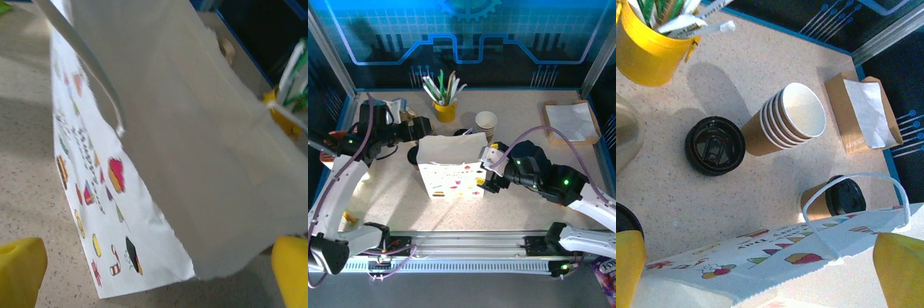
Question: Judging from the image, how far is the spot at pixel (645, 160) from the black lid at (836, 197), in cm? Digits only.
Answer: 30.4

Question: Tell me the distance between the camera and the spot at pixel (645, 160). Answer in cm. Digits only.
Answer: 34.5

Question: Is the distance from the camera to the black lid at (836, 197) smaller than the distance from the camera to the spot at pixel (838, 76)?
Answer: Yes

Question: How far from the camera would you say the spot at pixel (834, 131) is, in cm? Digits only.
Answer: 65.1

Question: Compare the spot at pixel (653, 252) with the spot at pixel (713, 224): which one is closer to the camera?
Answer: spot at pixel (653, 252)

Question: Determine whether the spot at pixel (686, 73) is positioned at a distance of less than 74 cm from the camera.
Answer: Yes

